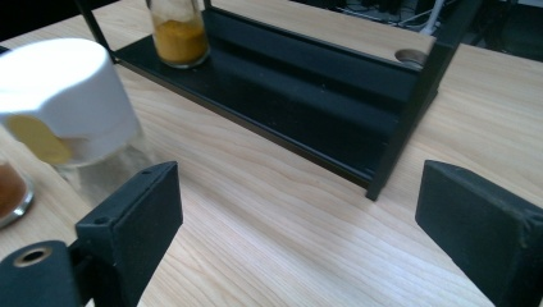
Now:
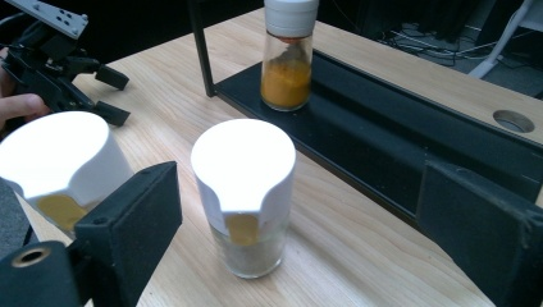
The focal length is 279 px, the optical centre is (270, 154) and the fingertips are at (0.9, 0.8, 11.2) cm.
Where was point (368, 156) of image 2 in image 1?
[263, 98]
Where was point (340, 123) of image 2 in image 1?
[239, 73]
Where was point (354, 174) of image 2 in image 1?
[247, 116]
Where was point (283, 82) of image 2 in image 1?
[174, 36]
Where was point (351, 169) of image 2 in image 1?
[244, 111]
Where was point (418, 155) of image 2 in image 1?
[314, 92]
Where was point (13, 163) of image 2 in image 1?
out of view
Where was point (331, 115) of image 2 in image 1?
[231, 67]
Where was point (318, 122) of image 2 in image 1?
[218, 74]
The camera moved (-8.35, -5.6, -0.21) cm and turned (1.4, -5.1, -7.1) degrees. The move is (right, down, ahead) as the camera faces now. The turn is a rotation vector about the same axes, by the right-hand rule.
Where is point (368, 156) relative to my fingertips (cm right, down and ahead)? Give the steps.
Same point in image 1: (263, 98)
Lens distortion: small
With the camera's turn undone = (263, 98) rotated by (-1.4, 5.1, 7.1) degrees = (294, 106)
Disparity in x = 294 − 368 = -74 px
Pixels from centre = 294 − 270 = 24 px
Depth = (focal length × move right − pixels from centre × move ahead) ÷ disparity = (279 × (-8.35) − 24 × (-0.21)) ÷ (-74) = (-2329.65 − (-5.04)) ÷ (-74) = -2324.61 ÷ (-74) = 31.4 cm
Right of the camera = (x − centre x) × depth ÷ focal length = (368 − 270) × 31.4 ÷ 279 = 11.0 cm
Down from the camera = (y − centre y) × depth ÷ focal length = (156 − 154) × 31.4 ÷ 279 = 0.2 cm
Offset = (right, down, depth) − fingertips = (11.0, 0.2, 31.4) − (0.9, 0.8, 11.2) = (10.1, -0.6, 20.2) cm
Is that point where the fingertips would close? no
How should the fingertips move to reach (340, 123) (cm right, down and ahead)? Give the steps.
Same point in image 1: (239, 73)
Lens distortion: small
With the camera's turn undone = (239, 73) rotated by (-1.4, 5.1, 7.1) degrees = (274, 79)
Disparity in x = 274 − 340 = -66 px
Pixels from centre = 274 − 270 = 4 px
Depth = (focal length × move right − pixels from centre × move ahead) ÷ disparity = (279 × (-8.35) − 4 × (-0.21)) ÷ (-66) = (-2329.65 − (-0.84)) ÷ (-66) = -2328.81 ÷ (-66) = 35.3 cm
Right of the camera = (x − centre x) × depth ÷ focal length = (340 − 270) × 35.3 ÷ 279 = 8.9 cm
Down from the camera = (y − centre y) × depth ÷ focal length = (123 − 154) × 35.3 ÷ 279 = -3.9 cm
Offset = (right, down, depth) − fingertips = (8.9, -3.9, 35.3) − (0.9, 0.8, 11.2) = (8.0, -4.7, 24.1) cm
Is that point where the fingertips would close? no
